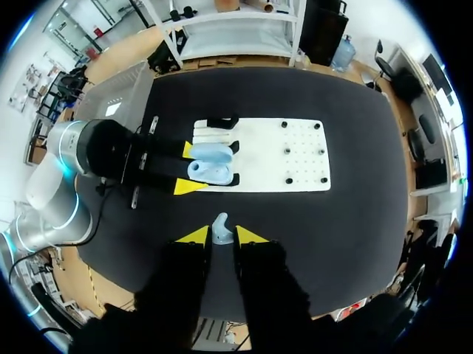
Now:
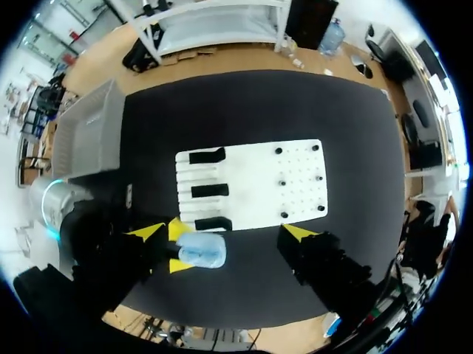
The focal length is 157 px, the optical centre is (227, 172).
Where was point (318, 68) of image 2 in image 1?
hidden
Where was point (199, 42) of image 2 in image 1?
[220, 51]
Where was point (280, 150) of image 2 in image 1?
[285, 123]
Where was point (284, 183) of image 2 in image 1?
[288, 151]
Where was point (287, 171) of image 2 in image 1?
[291, 142]
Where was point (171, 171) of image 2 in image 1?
[188, 135]
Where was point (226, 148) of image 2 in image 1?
[239, 118]
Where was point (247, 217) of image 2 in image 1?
[254, 178]
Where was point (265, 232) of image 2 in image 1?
[270, 198]
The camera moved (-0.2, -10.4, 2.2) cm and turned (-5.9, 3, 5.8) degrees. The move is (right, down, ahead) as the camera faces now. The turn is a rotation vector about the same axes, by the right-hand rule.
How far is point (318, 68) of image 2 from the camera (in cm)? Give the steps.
Match in image 1: hidden, so can't triangulate
Estimated depth ≈ 101.9 cm
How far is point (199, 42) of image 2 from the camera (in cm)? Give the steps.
Match in image 1: (220, 51)
Lens distortion: too large to triangulate
Estimated depth ≈ 101.3 cm
